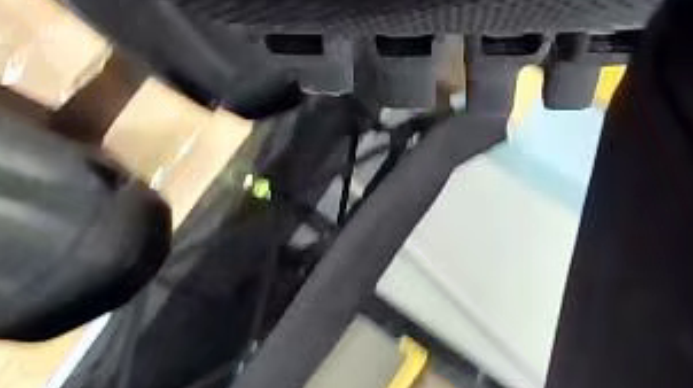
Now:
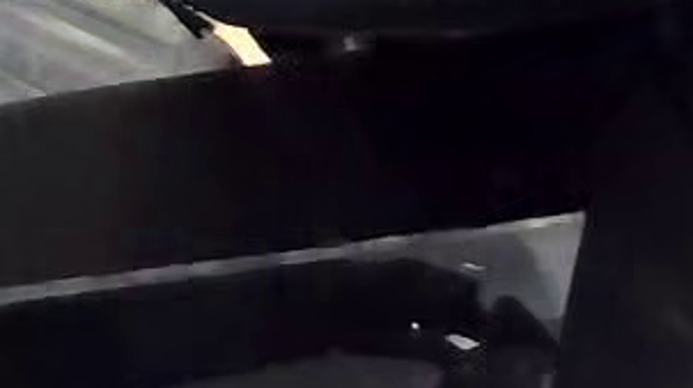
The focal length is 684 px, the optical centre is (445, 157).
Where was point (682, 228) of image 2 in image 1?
on the gripper
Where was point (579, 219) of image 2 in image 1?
on the gripper
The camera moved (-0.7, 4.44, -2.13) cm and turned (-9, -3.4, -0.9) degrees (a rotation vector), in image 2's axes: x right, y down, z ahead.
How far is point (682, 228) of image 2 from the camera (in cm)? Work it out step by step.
In image 1: it moves with the camera, so can't triangulate
Depth ≈ 5.8 cm
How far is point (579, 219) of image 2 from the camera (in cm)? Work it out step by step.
In image 1: it moves with the camera, so can't triangulate
Depth ≈ 8.4 cm
